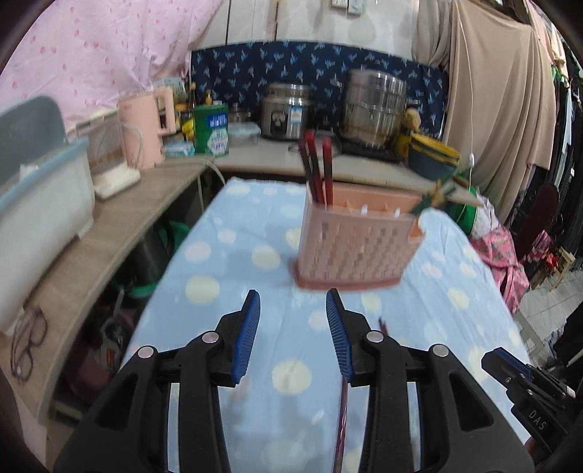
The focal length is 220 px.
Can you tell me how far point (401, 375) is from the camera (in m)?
0.05

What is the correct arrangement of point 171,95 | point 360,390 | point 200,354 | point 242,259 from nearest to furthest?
point 200,354 < point 360,390 < point 242,259 < point 171,95

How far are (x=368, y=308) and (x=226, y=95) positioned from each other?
1.25m

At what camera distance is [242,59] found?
2.918 ft

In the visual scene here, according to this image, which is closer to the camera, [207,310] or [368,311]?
[207,310]

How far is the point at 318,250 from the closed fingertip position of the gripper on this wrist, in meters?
0.16

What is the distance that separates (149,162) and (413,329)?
77.6 cm

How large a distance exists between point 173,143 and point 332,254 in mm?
793

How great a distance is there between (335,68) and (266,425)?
130.5 cm

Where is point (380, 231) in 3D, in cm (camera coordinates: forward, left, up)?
(26.5, -11.0, 0.5)

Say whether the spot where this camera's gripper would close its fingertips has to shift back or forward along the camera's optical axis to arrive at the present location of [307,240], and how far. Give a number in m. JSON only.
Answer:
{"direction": "forward", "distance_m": 0.149}

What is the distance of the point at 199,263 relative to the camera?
1.137 ft

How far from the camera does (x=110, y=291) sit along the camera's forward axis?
0.47 m

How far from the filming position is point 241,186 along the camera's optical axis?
1.893 feet

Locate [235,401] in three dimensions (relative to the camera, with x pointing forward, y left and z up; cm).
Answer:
(19.2, 6.2, -18.2)

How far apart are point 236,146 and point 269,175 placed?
256 millimetres

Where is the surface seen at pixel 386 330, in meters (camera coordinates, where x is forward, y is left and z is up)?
(0.280, -0.135, -0.136)

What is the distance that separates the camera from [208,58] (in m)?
0.88

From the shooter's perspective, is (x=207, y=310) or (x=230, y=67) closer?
(x=207, y=310)

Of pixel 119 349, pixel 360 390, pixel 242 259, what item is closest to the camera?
pixel 360 390

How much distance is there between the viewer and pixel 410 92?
0.91 metres

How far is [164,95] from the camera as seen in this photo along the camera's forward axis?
481 millimetres

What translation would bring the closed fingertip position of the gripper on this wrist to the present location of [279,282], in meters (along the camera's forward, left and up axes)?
(0.206, 0.019, -0.037)

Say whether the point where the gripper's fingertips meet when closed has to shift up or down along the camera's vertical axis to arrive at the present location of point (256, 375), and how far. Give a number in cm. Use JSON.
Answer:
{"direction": "down", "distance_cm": 12.7}

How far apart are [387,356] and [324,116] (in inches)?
49.44

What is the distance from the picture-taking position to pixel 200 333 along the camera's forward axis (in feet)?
0.83

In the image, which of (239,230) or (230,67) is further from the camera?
(230,67)
